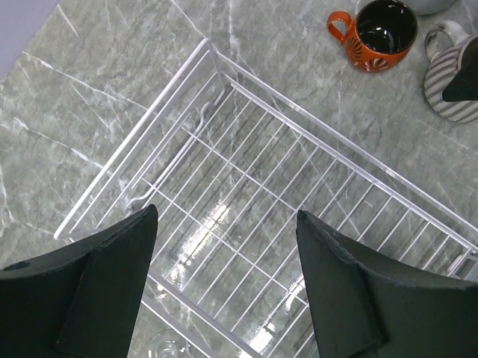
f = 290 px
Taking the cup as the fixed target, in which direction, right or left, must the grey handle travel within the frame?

left

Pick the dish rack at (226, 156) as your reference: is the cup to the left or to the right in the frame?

right

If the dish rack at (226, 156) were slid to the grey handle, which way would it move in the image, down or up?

up

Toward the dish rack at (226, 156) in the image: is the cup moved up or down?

down

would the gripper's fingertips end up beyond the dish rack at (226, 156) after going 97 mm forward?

no

